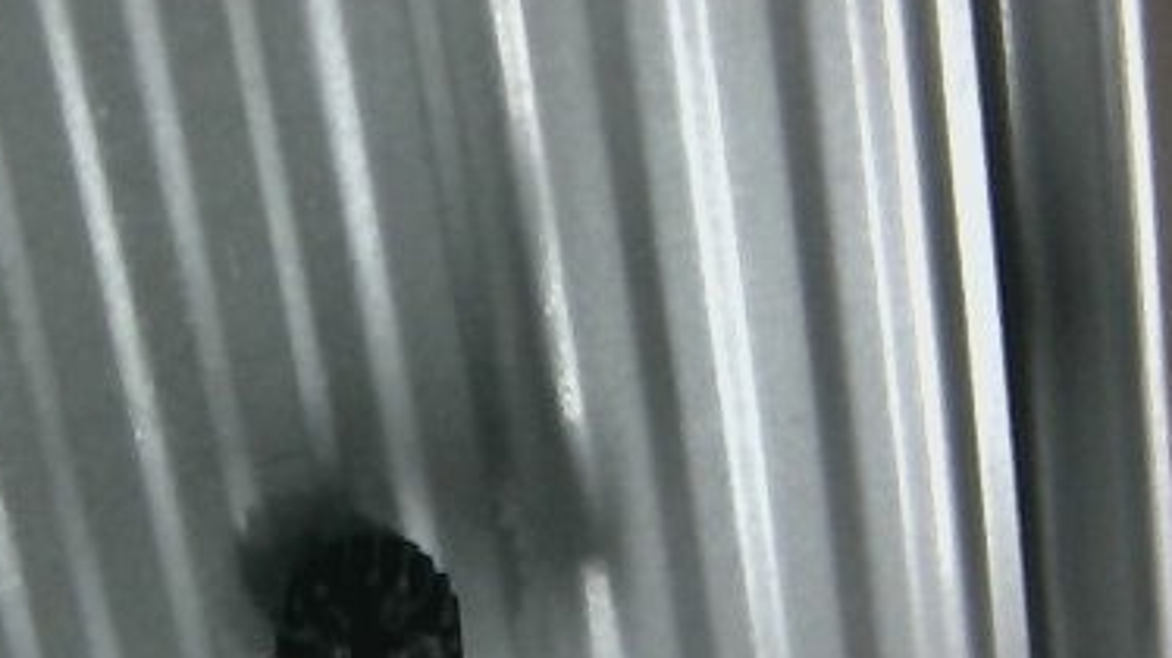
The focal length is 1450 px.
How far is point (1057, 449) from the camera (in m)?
0.17
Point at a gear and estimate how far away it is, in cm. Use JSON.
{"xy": [371, 656], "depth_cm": 16.4}
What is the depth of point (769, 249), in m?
0.17
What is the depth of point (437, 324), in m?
0.17
